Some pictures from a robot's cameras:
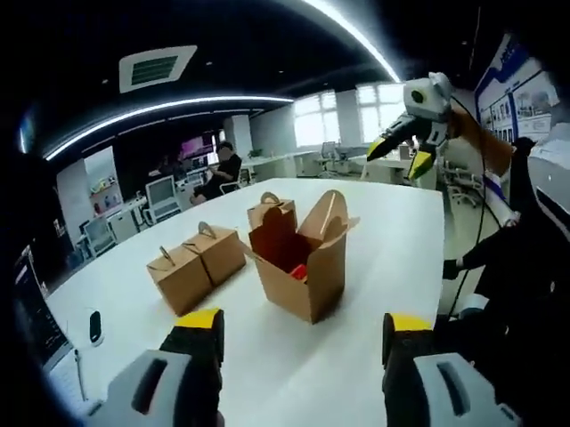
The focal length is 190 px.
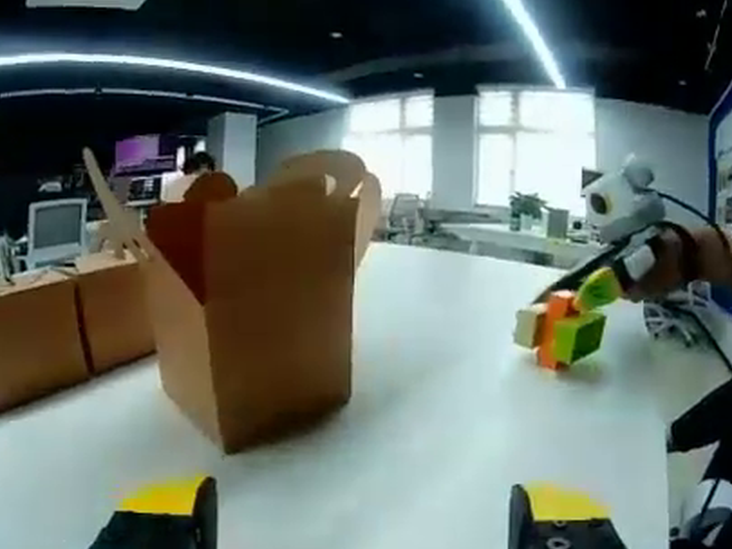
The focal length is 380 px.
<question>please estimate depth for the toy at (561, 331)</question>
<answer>0.27 metres</answer>
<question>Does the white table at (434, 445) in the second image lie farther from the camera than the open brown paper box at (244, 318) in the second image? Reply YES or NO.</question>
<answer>YES</answer>
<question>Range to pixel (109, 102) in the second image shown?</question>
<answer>4.11 metres</answer>
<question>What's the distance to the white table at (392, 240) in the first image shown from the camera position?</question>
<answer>0.41 metres</answer>
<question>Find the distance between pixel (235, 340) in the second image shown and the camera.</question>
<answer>0.17 metres</answer>
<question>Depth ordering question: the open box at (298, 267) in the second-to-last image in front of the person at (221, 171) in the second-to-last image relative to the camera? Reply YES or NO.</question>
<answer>YES</answer>
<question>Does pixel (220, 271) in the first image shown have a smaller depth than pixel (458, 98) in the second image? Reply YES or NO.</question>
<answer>YES</answer>
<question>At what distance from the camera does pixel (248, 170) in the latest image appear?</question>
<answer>6.08 metres</answer>
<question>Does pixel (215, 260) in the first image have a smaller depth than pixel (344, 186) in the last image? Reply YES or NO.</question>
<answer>NO</answer>
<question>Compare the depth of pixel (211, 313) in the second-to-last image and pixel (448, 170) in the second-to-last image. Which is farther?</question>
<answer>Pixel (448, 170) in the second-to-last image</answer>
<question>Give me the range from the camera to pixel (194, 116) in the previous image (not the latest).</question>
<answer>4.19 metres</answer>
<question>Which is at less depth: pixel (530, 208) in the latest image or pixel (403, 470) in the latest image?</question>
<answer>Pixel (403, 470) in the latest image</answer>
